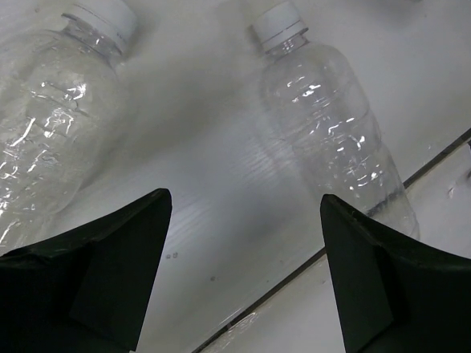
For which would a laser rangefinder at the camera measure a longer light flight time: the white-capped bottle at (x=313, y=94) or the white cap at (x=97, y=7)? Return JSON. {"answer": "the white-capped bottle"}
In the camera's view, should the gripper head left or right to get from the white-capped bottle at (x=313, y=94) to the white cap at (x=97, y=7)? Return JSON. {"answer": "left"}
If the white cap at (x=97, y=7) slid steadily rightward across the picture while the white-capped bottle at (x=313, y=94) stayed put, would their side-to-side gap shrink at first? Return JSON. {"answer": "yes"}
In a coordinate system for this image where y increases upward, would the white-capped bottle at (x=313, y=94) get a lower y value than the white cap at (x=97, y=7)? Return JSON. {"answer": "yes"}
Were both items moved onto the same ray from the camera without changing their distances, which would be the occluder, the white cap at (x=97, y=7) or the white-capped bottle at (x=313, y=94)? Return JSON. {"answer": "the white cap"}
